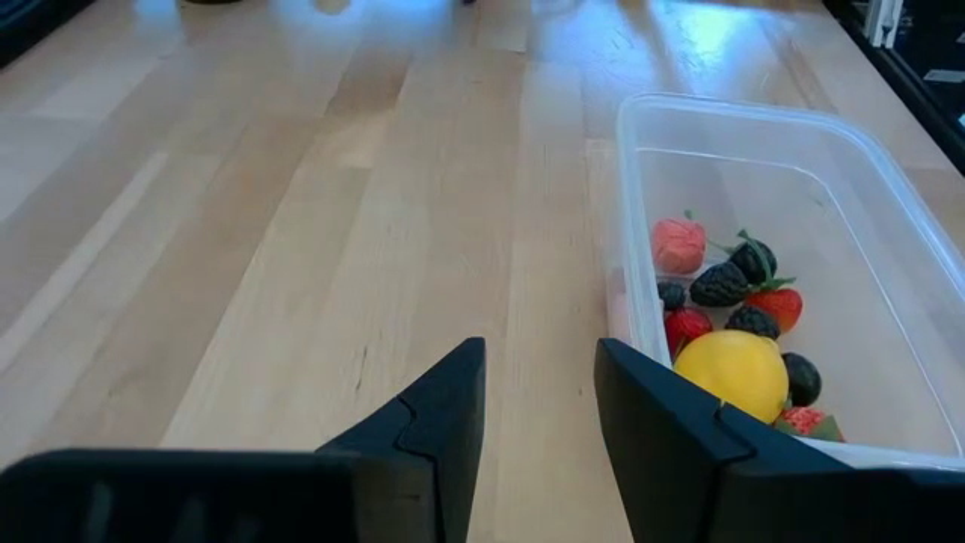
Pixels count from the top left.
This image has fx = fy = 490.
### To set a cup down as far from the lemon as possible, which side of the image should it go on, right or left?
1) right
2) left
2)

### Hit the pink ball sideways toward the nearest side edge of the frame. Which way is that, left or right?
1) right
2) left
1)

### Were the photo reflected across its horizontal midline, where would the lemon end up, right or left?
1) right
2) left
1)

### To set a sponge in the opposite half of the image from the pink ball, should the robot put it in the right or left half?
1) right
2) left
2)

